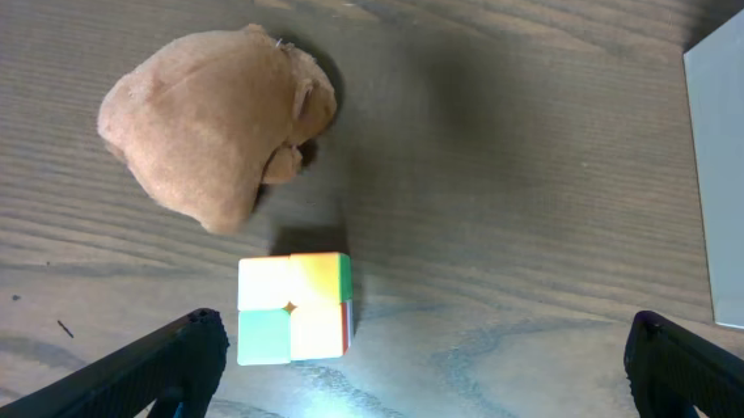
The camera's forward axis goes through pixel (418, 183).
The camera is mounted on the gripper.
> Determine where the brown plush toy lies with respect to the gripper's fingertips, reporting x, y, z in cm with camera axes x forward, y left, z up.
(9.3, 9.2, 6.5)
